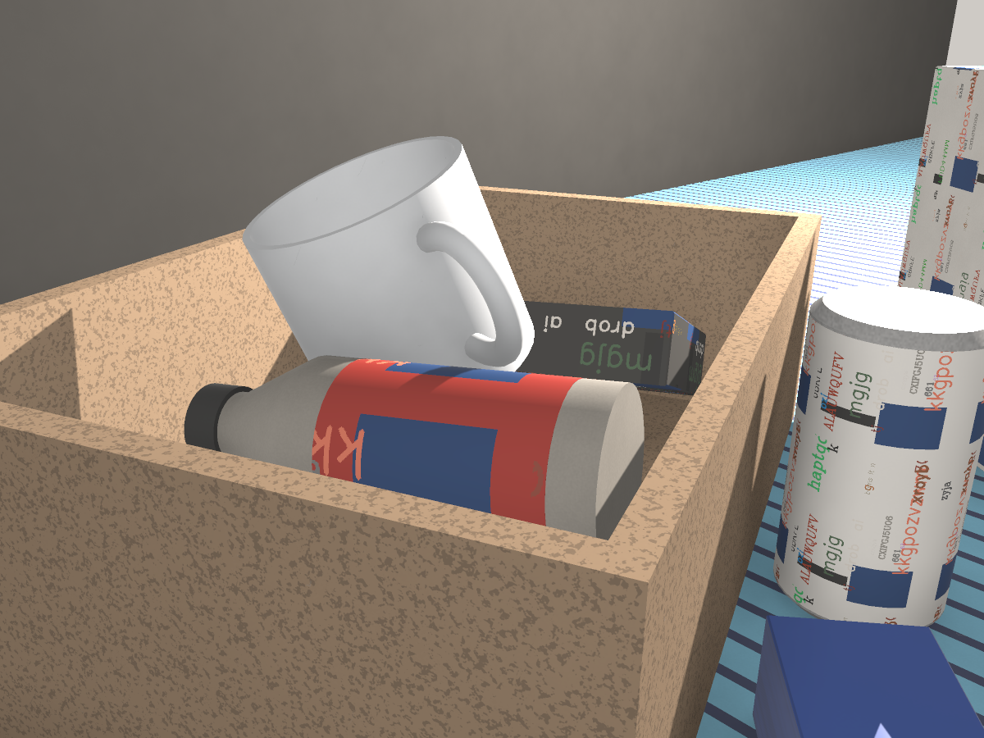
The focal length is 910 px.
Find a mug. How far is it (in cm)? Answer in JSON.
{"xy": [394, 262], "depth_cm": 31.4}
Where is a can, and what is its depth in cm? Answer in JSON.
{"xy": [881, 454], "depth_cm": 31.8}
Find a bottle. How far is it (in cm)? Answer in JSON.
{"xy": [443, 435], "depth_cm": 27.2}
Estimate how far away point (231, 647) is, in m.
0.23
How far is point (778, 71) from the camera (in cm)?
138.2
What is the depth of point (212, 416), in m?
0.32
